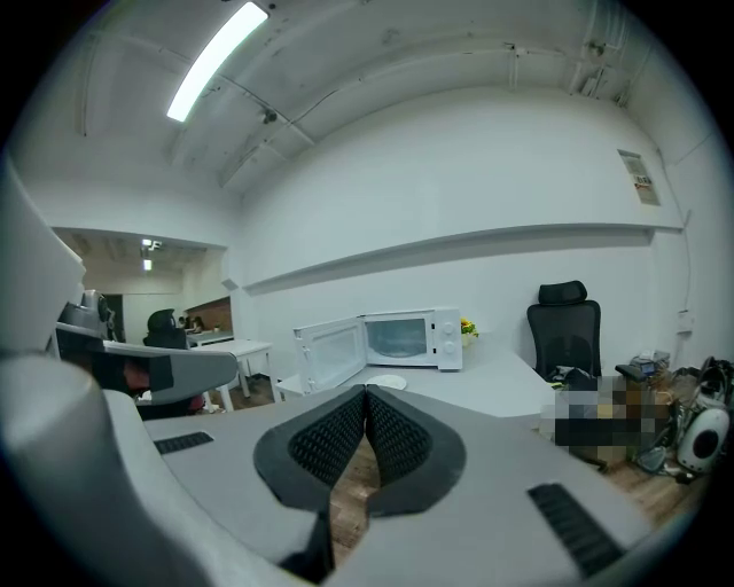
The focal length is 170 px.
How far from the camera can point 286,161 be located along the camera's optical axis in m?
1.923

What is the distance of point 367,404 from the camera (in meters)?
0.098

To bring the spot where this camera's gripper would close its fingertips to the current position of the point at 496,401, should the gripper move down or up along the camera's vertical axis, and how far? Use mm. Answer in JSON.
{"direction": "down", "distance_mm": 245}

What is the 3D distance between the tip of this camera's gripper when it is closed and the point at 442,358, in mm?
642

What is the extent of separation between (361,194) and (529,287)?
5.215ft

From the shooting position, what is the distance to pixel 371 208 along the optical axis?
1406 millimetres

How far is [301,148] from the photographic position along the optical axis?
1805 mm

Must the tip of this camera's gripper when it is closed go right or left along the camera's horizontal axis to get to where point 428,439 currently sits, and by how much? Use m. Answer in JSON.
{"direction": "right", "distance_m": 0.030}

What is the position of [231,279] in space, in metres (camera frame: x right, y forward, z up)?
(-2.039, 2.197, 0.276)

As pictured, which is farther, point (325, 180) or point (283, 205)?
point (283, 205)

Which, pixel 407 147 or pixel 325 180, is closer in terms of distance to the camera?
pixel 407 147

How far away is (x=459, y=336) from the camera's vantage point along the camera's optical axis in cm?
61.0

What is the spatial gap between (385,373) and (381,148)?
6.134 ft

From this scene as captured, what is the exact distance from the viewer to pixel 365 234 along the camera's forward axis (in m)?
1.431

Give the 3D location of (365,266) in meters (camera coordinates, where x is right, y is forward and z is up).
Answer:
(-0.022, 1.607, 0.291)

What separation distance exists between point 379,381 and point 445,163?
1609 millimetres

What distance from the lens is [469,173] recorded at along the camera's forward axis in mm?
1061

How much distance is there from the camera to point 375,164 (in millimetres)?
1381

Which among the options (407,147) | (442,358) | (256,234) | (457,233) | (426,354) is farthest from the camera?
(256,234)

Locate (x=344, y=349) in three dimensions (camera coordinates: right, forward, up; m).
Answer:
(-0.094, 0.690, -0.211)

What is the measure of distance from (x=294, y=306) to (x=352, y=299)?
2.706ft

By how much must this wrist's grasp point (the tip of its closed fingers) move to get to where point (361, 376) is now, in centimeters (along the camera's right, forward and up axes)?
(-1.8, 59.8, -28.6)

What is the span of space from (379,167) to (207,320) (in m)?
4.734

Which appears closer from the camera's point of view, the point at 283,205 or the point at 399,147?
the point at 399,147

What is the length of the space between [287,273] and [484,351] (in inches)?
77.03

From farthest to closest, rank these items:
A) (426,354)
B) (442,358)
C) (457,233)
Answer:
(457,233)
(426,354)
(442,358)

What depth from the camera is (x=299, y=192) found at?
1.777 metres
